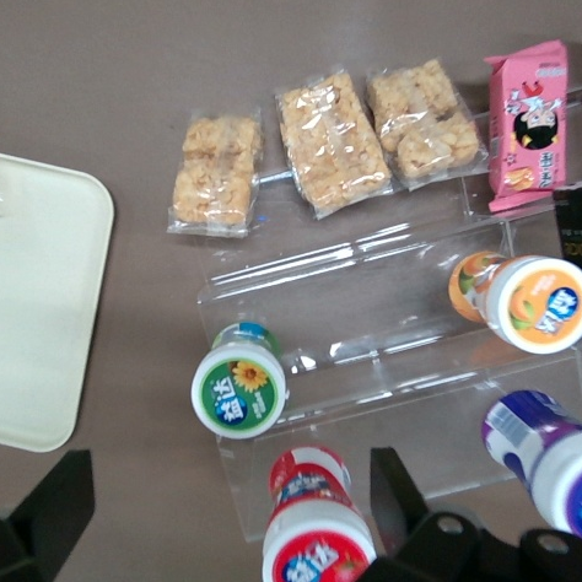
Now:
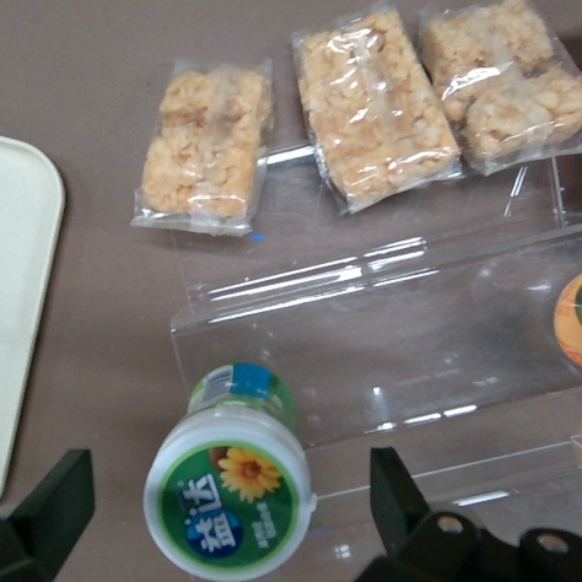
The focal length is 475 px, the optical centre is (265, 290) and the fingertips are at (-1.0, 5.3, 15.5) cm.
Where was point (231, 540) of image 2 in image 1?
[241, 414]
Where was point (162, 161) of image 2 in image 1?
[186, 187]
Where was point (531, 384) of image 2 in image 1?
[436, 332]
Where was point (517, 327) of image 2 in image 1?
[427, 294]
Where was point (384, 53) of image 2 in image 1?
[339, 105]
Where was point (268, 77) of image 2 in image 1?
[258, 121]
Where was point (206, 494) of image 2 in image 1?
[226, 388]
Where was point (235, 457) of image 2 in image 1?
[241, 366]
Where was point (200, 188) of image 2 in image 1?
[213, 205]
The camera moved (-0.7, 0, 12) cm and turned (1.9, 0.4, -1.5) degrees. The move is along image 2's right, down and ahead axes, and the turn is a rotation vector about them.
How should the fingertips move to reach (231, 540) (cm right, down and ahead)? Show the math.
In image 1: (241, 414)
Lens distortion: small
With the camera's turn undone = (241, 414) rotated by (-1.9, -0.4, 1.5) degrees = (234, 430)
Shift in y = 430 - 540 = -110 px
Pixels from centre = 430 - 290 = 140 px
Depth = (focal length × move down - pixels from centre × move ahead) / shift = (475 × 0 - 140 × 12) / (-110) = (0 - 1680) / (-110) = -1680 / (-110) = 15.3 cm
Right of the camera = (x - centre x) × depth / focal length = (231 - 265) × 15.3 / 475 = -1.1 cm
Down from the camera = (y - centre y) × depth / focal length = (540 - 290) × 15.3 / 475 = 8.1 cm
From the fingertips = (right, down, depth) - fingertips = (-1.1, 8.1, 15.3) - (-1.0, 5.3, 15.5) = (-0.1, 2.8, -0.2) cm
Is that point where the fingertips would close? no
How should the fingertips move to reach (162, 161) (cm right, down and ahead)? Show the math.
In image 1: (186, 187)
Lens distortion: small
With the camera's turn undone = (186, 187) rotated by (-1.9, -0.4, 1.5) degrees = (186, 201)
Shift in y = 201 - 161 = 40 px
Pixels from centre = 201 - 290 = -89 px
Depth = (focal length × move down - pixels from centre × move ahead) / shift = (475 × 0 - (-89) × 12) / 40 = (0 - (-1068)) / 40 = 1068 / 40 = 26.7 cm
Right of the camera = (x - centre x) × depth / focal length = (162 - 265) × 26.7 / 475 = -5.8 cm
Down from the camera = (y - centre y) × depth / focal length = (161 - 290) × 26.7 / 475 = -7.3 cm
From the fingertips = (right, down, depth) - fingertips = (-5.8, -7.3, 26.7) - (-1.0, 5.3, 15.5) = (-4.8, -12.6, 11.2) cm
Is that point where the fingertips would close? no
